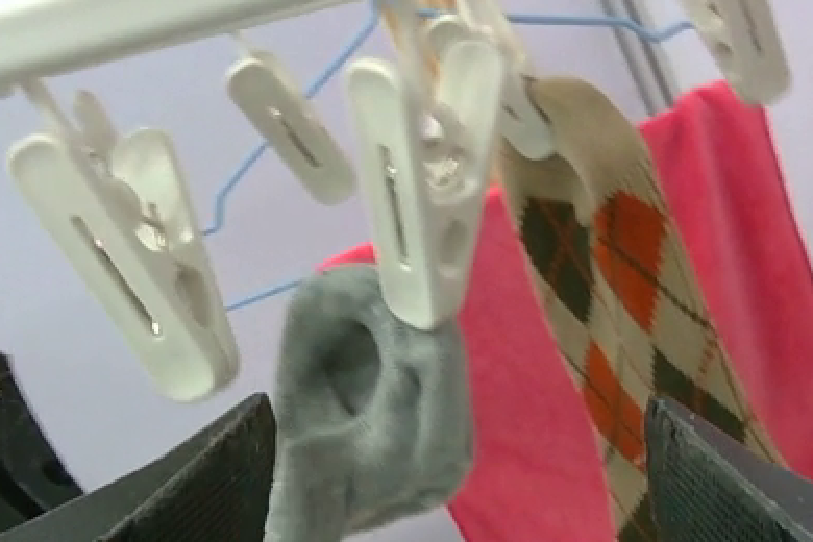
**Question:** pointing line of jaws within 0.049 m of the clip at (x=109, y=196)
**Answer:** no

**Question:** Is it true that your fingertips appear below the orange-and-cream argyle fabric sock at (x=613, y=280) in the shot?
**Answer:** yes

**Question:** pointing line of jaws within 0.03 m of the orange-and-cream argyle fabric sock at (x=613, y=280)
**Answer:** no

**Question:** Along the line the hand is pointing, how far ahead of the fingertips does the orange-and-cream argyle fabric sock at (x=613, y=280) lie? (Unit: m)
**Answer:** 0.076

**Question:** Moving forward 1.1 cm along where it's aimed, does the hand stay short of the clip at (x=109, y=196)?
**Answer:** yes

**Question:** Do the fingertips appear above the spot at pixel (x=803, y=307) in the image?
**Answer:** no

